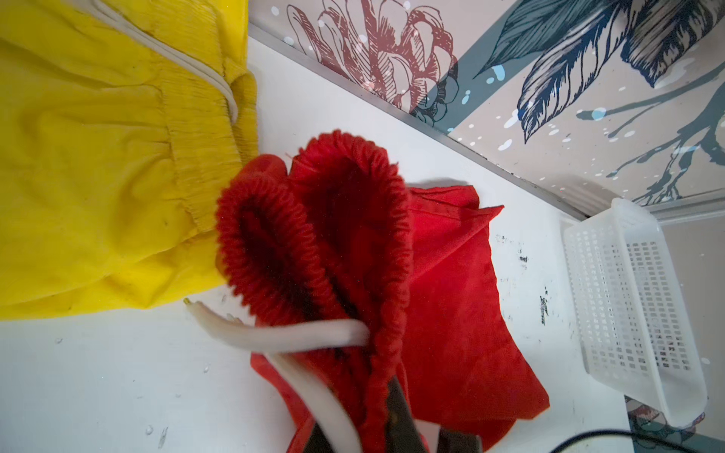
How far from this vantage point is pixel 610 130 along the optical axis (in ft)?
1.43

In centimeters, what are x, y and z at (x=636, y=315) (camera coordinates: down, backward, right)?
(14.6, -42.0, 45.6)

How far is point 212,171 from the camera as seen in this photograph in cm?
20.5

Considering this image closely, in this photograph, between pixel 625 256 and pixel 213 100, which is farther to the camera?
pixel 625 256

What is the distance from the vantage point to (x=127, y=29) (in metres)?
0.18

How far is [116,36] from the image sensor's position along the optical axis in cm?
18.8

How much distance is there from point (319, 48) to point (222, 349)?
1.145 feet

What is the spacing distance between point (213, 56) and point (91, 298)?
196 mm

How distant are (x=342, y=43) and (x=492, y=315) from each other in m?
0.42

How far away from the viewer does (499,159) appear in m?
0.52

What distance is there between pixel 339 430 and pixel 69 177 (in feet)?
0.73

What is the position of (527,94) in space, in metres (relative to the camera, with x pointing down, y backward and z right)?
(-0.181, -0.388, 0.254)

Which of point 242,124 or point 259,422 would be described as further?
point 242,124

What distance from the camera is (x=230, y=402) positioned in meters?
0.21

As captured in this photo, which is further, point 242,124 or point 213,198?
point 242,124

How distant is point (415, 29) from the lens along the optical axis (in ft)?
1.04

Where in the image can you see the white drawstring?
(283,333)

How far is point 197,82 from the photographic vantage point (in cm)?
21.1
